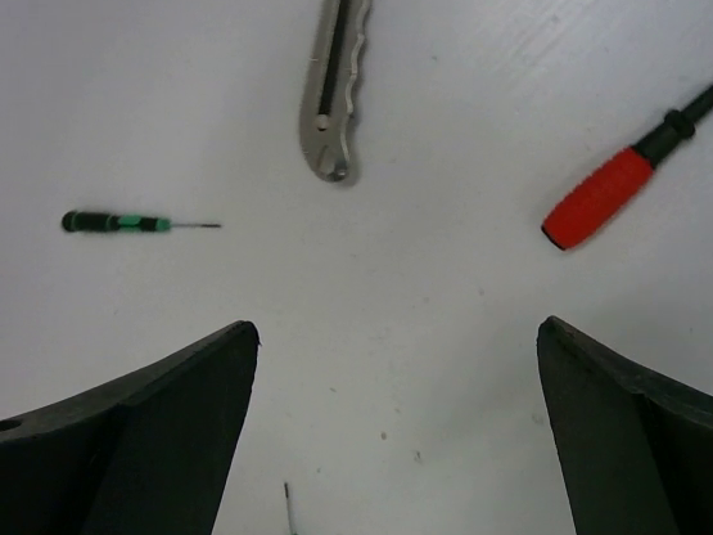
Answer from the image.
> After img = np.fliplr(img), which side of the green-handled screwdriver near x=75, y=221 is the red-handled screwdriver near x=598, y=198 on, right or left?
Left.
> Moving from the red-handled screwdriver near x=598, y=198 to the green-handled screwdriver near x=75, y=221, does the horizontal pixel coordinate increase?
No.
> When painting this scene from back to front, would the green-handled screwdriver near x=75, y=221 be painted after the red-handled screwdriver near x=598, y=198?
No.
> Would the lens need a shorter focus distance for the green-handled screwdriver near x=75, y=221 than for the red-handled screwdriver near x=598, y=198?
No.
